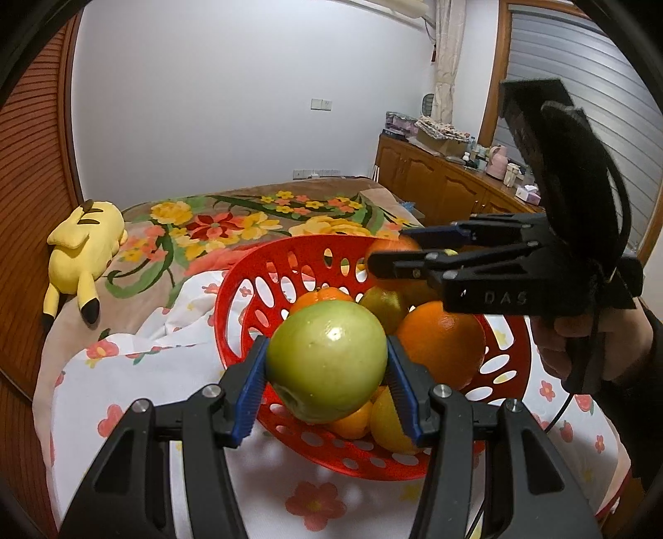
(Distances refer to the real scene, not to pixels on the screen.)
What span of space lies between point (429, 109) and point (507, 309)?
238.4 cm

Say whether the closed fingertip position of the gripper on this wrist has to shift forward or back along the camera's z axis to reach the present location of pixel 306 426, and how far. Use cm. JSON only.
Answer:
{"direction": "forward", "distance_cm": 1.9}

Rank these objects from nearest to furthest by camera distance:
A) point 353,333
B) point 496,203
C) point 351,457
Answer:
point 353,333 → point 351,457 → point 496,203

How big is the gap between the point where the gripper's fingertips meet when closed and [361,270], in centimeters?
16.4

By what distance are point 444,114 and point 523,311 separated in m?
2.15

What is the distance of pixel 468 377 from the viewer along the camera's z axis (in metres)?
0.17

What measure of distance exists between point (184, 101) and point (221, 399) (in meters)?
1.92

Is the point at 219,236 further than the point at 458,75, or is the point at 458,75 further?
the point at 458,75

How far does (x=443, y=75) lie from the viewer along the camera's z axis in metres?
1.41

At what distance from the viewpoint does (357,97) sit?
1.69 m

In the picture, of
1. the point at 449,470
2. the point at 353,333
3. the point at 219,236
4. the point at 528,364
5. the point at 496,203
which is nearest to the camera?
the point at 449,470

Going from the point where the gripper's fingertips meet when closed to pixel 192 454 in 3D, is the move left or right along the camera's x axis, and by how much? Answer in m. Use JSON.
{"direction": "left", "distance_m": 0.035}

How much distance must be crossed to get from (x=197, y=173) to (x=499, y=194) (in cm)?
201.4

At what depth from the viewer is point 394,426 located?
12.7 centimetres

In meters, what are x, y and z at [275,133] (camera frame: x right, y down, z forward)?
(-0.406, -1.052, 1.670)

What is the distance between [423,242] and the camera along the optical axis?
19.5 cm

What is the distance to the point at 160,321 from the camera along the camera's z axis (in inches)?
18.75

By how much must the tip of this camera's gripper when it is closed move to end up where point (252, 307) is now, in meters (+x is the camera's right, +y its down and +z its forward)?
(-0.060, -0.009, 0.063)

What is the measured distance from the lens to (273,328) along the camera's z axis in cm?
21.1

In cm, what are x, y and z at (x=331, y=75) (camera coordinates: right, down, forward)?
(1.0, -150.5, 149.8)

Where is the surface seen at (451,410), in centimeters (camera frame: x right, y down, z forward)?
(3.7, 4.2, 6.4)

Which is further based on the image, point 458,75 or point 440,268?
point 458,75

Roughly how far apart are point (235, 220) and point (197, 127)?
105.9 centimetres

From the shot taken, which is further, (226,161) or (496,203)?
(226,161)

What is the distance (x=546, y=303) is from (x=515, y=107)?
9.5 cm

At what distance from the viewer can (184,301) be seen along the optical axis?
486 millimetres

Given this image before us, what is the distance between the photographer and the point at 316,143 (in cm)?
185.3
